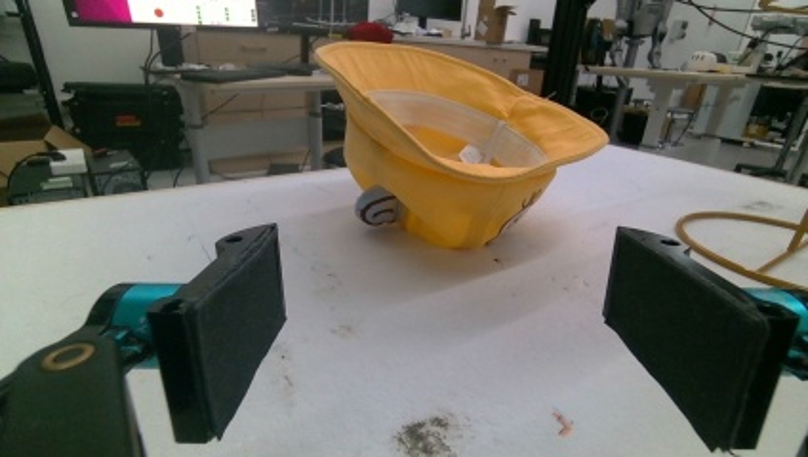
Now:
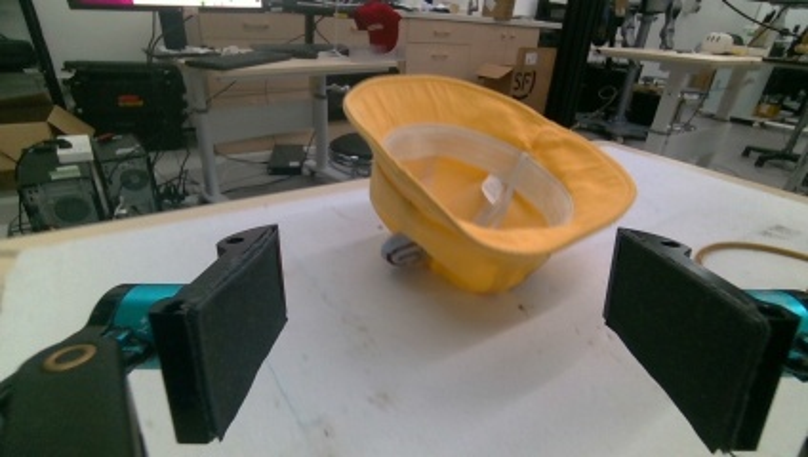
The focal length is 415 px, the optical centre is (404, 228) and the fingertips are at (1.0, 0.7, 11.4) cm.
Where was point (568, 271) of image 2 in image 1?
[548, 233]
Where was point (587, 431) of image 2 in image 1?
[558, 358]
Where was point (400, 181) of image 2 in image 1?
[366, 114]
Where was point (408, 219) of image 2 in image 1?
[378, 164]
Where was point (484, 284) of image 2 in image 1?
[459, 235]
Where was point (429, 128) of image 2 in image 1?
[406, 95]
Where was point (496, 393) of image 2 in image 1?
[465, 326]
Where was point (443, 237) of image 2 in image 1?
[413, 176]
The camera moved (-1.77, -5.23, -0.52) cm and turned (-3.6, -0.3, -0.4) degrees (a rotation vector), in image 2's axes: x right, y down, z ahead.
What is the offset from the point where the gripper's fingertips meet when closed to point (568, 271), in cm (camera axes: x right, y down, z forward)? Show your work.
Same point in image 1: (548, 233)
Lens distortion: small
Corrected for the turn = (548, 233) rotated by (3.6, 0.3, 0.4) degrees = (551, 208)
Shift in y = 208 − 271 = -63 px
Pixels from centre = 208 − 228 = -20 px
Depth = (focal length × move down − pixels from centre × move ahead) / shift = (415 × (-5.23) − (-20) × (-0.52)) / (-63) = (-2170.45 − 10.4) / (-63) = -2180.85 / (-63) = 34.6 cm
Right of the camera = (x − centre x) × depth / focal length = (568 − 404) × 34.6 / 415 = 13.7 cm
Down from the camera = (y − centre y) × depth / focal length = (271 − 228) × 34.6 / 415 = 3.6 cm
From the fingertips = (right, down, depth) − fingertips = (13.7, 3.6, 34.6) − (1.0, 0.7, 11.4) = (12.7, 2.9, 23.2) cm
Would the fingertips close on that exact spot? no
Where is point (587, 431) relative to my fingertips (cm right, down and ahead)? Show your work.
Same point in image 1: (558, 358)
Lens distortion: small
Corrected for the turn = (558, 358) rotated by (3.6, 0.3, 0.4) degrees = (557, 331)
Shift in y = 331 − 431 = -100 px
Pixels from centre = 331 − 228 = 103 px
Depth = (focal length × move down − pixels from centre × move ahead) / shift = (415 × (-5.23) − 103 × (-0.52)) / (-100) = (-2170.45 − (-53.56)) / (-100) = -2116.89 / (-100) = 21.2 cm
Right of the camera ≈ 9.5 cm
Down from the camera ≈ 10.5 cm
From the fingertips = (right, down, depth) − fingertips = (9.5, 10.5, 21.2) − (1.0, 0.7, 11.4) = (8.5, 9.8, 9.8) cm
Would the fingertips close on that exact spot? no
